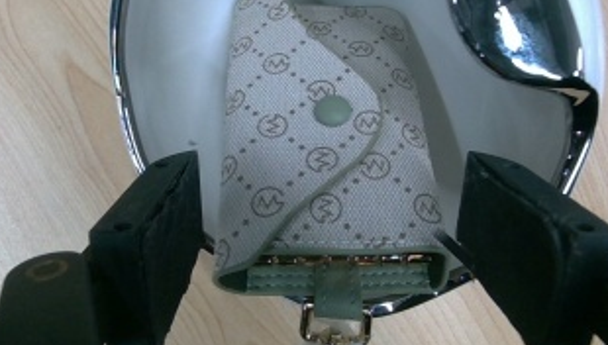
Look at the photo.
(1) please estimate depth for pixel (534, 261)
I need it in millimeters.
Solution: 73mm
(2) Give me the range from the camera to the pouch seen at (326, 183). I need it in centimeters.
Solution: 9.7cm
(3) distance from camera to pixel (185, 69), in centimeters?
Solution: 14.0cm
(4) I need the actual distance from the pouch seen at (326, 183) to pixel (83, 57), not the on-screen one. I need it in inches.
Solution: 5.6in
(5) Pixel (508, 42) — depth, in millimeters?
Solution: 84mm
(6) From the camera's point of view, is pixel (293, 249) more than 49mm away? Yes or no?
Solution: yes
